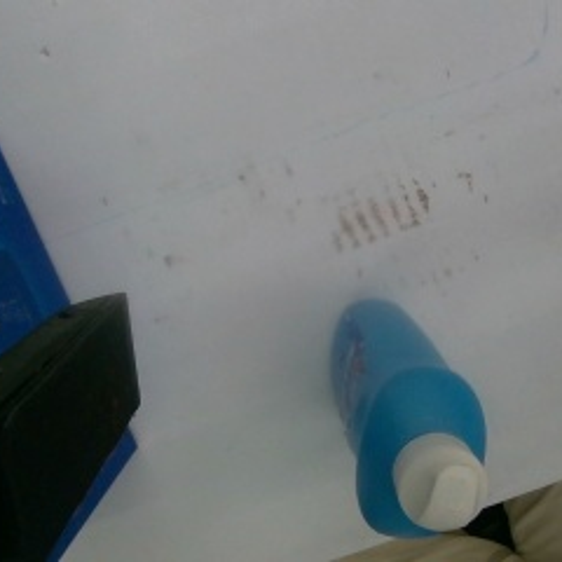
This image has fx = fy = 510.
Is a rightward sweep from the image centre the one that risks meeting the white cap at (441,474)?
1: no
2: yes
Answer:
2
Splitting the photo down the middle, which half would be wrong to throw away if the white cap at (441,474) is needed, left or right?
1: left
2: right
Answer:
2
If this photo were printed and then turned round through a half circle, which side would the bottle at (408,403) be on, left or right?
1: left
2: right
Answer:
1
